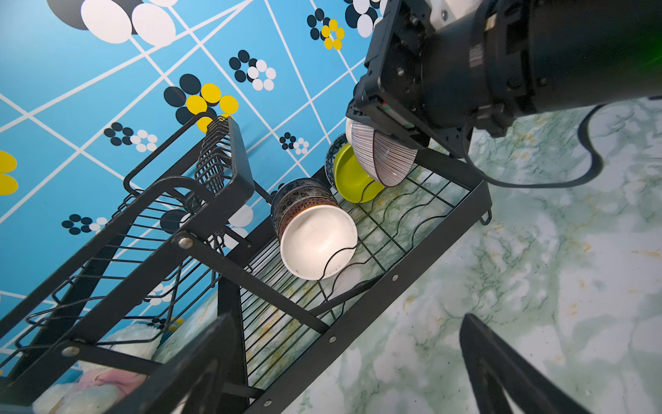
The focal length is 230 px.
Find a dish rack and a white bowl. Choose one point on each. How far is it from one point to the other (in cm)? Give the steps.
Dish rack: pixel (228, 355), depth ≈ 9.5 cm
White bowl: pixel (320, 232), depth ≈ 38.9 cm
Offset across the image ≈ 1.2 cm
Depth offset = 38.9 - 9.5 = 29.4 cm
Distance = √(offset across the image² + depth offset²) = √(1.2² + 29.4²) = 29.4 cm
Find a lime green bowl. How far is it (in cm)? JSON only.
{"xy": [352, 180], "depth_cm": 44.4}
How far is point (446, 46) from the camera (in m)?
0.121
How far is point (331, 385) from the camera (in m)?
0.287
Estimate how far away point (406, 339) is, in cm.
27.4
